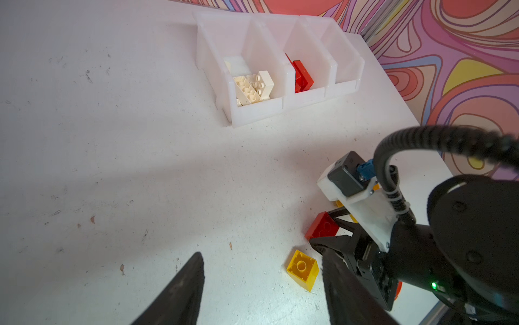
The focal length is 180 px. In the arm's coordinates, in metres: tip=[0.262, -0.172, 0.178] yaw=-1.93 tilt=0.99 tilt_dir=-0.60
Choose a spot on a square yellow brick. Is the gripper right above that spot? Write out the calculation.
Square yellow brick: pixel (303, 267)
Going straight down, the gripper lands at: (212, 263)
Offset right in the image ~ 0.126 m
Offset up in the image ~ -0.006 m
Image right, in the arm's axes = (cos(yaw), sin(yaw)) = (cos(-1.93), sin(-1.93)) = (-0.352, -0.936)
Image up, in the arm's axes = (-sin(yaw), cos(yaw)) = (0.936, -0.352)
Move = offset right * image right + offset up * image up = 0.126 * (-0.352, -0.936) + (-0.006) * (0.936, -0.352) = (-0.050, -0.116) m
Target = tip + move = (0.262, -0.172) + (-0.050, -0.116) = (0.212, -0.288) m
Distance to move = sqrt((-0.050)**2 + (-0.116)**2) = 0.126 m
Lined up (within 0.02 m)? 0.126 >= 0.02, so no
